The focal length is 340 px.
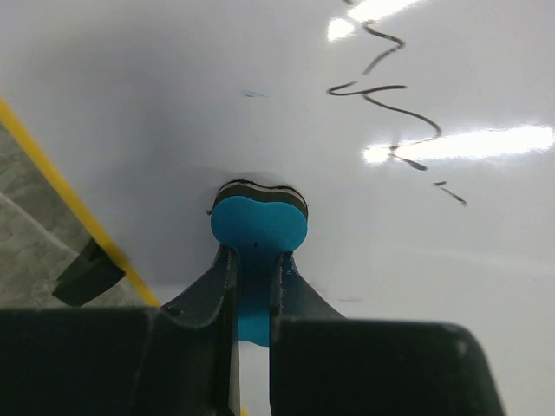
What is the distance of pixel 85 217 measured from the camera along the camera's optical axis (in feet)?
0.498

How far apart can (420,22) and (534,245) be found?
0.363ft

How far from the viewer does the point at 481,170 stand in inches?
5.31

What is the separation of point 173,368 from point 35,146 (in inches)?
5.45

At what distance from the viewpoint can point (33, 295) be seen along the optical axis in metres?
0.154

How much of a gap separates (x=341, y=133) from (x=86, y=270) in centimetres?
13.1

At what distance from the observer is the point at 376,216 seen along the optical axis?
14.6 cm

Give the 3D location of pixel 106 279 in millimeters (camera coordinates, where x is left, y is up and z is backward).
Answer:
(83, -34, -164)

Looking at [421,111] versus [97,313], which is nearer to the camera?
[97,313]

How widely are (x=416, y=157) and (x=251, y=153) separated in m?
0.065

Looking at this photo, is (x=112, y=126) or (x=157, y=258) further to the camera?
(x=157, y=258)

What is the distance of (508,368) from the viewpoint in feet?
0.615

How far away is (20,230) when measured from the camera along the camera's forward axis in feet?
0.490

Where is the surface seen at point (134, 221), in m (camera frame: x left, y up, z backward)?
(0.063, -0.005, -0.151)

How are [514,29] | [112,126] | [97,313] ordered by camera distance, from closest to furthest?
[97,313] → [514,29] → [112,126]

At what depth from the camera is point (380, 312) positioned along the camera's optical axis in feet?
0.556

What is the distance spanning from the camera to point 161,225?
0.496 ft

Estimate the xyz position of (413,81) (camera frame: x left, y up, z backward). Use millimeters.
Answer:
(-49, 46, -119)

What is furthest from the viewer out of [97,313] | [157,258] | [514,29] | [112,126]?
[157,258]

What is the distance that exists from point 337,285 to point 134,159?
107 millimetres

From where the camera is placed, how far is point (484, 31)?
11.1 centimetres

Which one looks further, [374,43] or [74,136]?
[74,136]

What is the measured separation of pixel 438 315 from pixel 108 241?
0.165 metres
